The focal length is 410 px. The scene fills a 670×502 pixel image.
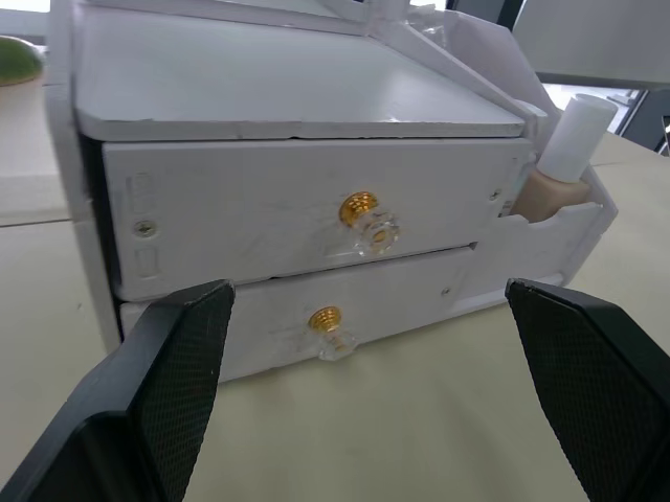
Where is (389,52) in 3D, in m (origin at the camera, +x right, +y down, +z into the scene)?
(0.027, -0.103, 0.216)

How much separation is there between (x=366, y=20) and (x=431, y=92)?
0.318 ft

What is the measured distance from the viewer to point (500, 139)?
16.1cm

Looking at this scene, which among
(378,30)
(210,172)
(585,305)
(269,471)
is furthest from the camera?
(378,30)

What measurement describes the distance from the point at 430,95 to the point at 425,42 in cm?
6.8

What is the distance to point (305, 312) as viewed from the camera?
169mm

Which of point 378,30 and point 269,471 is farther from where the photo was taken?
point 378,30

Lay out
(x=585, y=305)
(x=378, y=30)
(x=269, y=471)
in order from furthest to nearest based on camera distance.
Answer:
1. (x=378, y=30)
2. (x=269, y=471)
3. (x=585, y=305)

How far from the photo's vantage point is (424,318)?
8.56 inches

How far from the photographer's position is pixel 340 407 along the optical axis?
180 mm

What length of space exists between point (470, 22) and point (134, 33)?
0.247m

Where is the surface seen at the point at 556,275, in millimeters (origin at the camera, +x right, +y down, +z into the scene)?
(145, 18, 273)

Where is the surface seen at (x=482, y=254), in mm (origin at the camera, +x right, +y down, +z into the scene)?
(76, 3, 219)

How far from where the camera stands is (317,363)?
19.7 cm

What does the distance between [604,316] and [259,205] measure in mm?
94

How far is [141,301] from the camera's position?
132 mm

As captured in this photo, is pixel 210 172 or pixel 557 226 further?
pixel 557 226

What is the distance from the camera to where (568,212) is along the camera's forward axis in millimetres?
236

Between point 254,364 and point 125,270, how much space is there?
7.4 centimetres

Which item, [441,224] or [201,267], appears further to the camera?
[441,224]

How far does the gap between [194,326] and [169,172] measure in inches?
2.04

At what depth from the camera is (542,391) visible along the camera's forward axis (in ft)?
0.282

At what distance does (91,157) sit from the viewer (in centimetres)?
10.7
